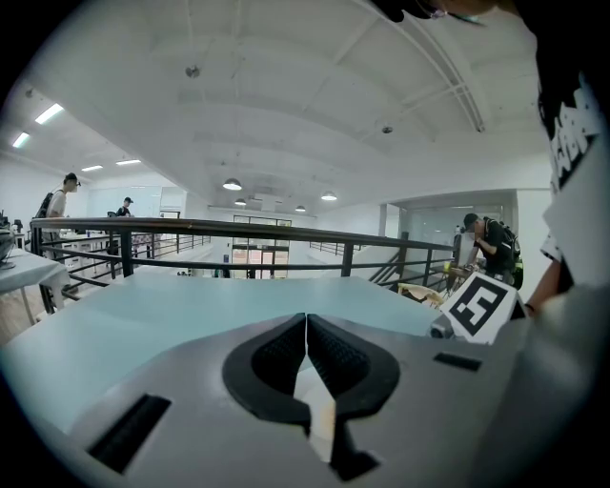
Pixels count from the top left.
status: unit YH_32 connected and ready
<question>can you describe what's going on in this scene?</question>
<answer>a gripper is pointed over a pale blue-green tabletop in a big white indoor space with dark railings and ceiling lights. a few people in caps are standing around in the background, and someone is close by at the right edge. there's also a white panel with a black square marker on the right.</answer>
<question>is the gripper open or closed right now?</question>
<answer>it looks closed, with the tips of its two black fingers touching.</answer>
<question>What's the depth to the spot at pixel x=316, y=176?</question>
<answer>It's 5.10 metres away.</answer>
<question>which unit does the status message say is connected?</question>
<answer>it says unit YH_32 is connected.</answer>
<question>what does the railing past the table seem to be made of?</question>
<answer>it seems to be made of dark painted metal.</answer>
